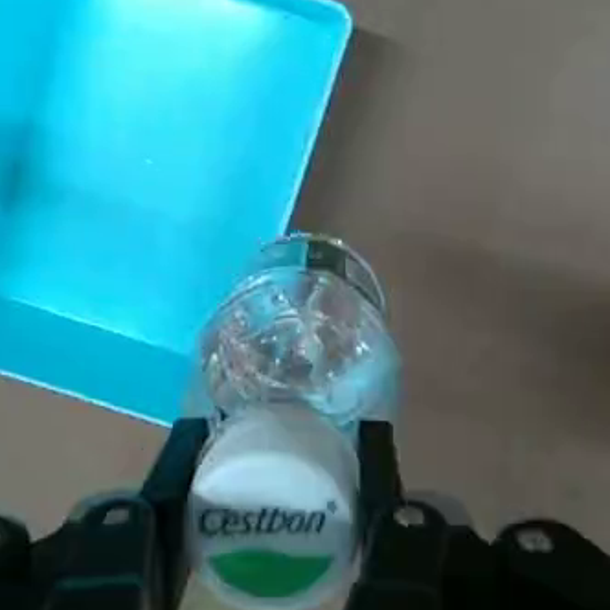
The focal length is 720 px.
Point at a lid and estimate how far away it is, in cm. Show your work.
Position in the image: (272, 498)
Edges: (190, 509), (353, 509)
Apparent size = 353 - 190 = 163 px
Real size: about 2.8 cm
Distance = focal length * real size / apparent size = 720 * 2.8 / 163 = 12.4 cm
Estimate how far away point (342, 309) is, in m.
0.182
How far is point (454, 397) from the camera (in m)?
0.616
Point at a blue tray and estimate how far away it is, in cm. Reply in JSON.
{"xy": [142, 85], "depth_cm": 56.5}
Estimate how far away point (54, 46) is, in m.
0.560
